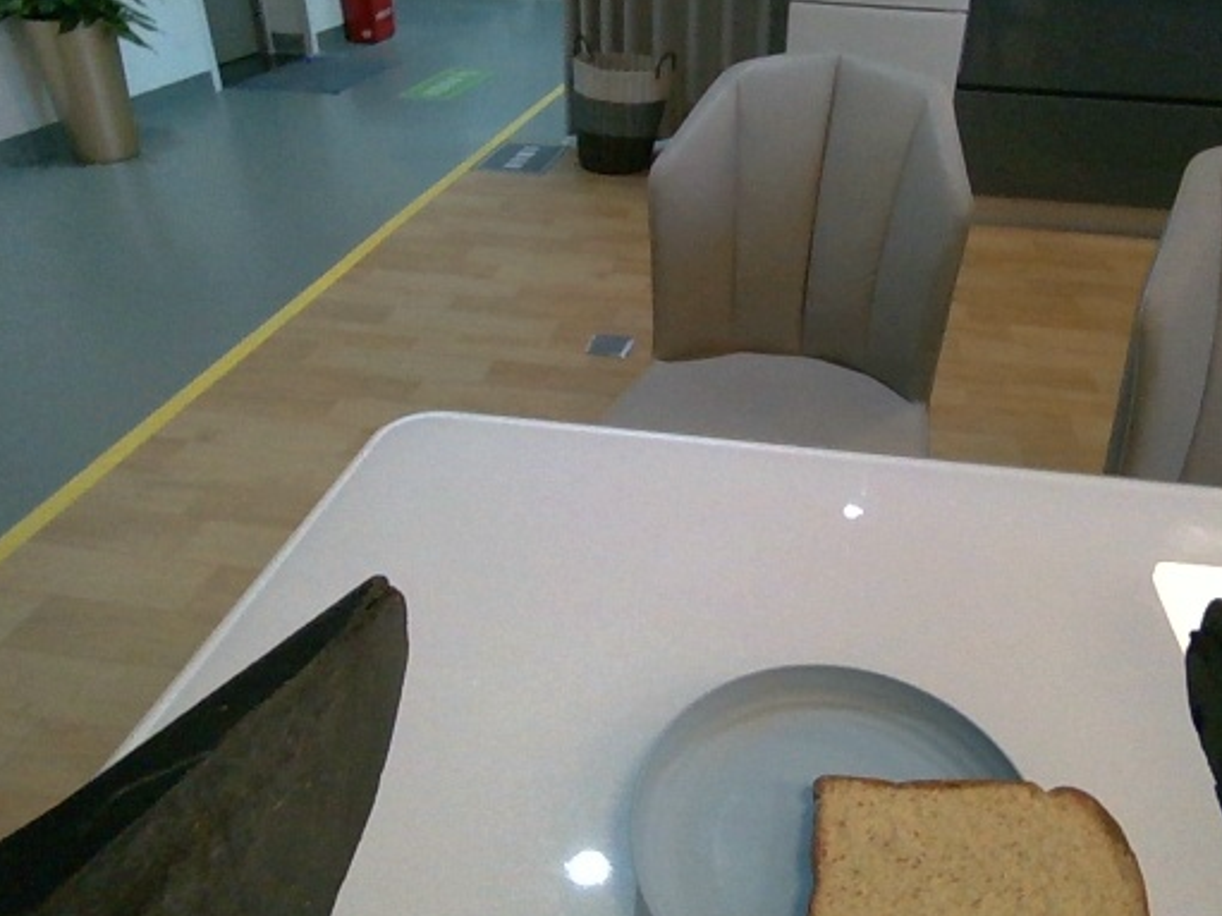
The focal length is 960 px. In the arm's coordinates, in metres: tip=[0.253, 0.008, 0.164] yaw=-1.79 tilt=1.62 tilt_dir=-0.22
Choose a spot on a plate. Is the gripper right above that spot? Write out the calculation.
Plate: at (730, 802)
Where the gripper would land: below the picture
Error right in the picture ≈ 0.014 m
Error up in the picture ≈ 0.257 m
Picture right, in the arm's axes = (cos(yaw), sin(yaw)) = (cos(-1.79), sin(-1.79)) = (-0.217, -0.976)
Picture up, in the arm's axes = (-sin(yaw), cos(yaw)) = (0.976, -0.217)
Move = error right * picture right + error up * picture up = 0.014 * (-0.217, -0.976) + 0.257 * (0.976, -0.217) = (0.248, -0.069) m
New position = tip + move = (0.253, 0.008) + (0.248, -0.069) = (0.501, -0.061) m
Distance to move = sqrt(0.248^2 + (-0.069)^2) = 0.257 m
Lined up (within 0.02 m)? 0.257 >= 0.02, so no
